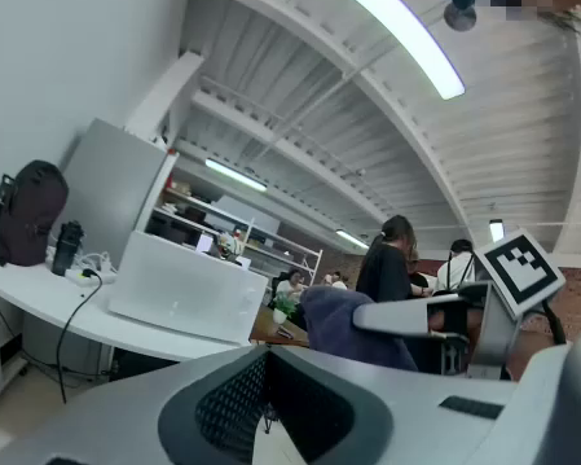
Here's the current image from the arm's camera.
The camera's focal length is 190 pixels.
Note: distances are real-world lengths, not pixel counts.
What is the Euclidean distance between the point at (438, 197) and the point at (290, 179)? -> Roughly 2.74 metres.
please estimate depth for the cloth -> Looks like 0.18 metres.
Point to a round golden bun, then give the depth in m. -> I don't see the round golden bun anywhere in the frame.
Tell me how far into the scene the point at (355, 250) sits, measured from the camera. -> That's 5.27 metres.
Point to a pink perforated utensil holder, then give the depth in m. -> I can't answer that: there isn't a pink perforated utensil holder in the photo.
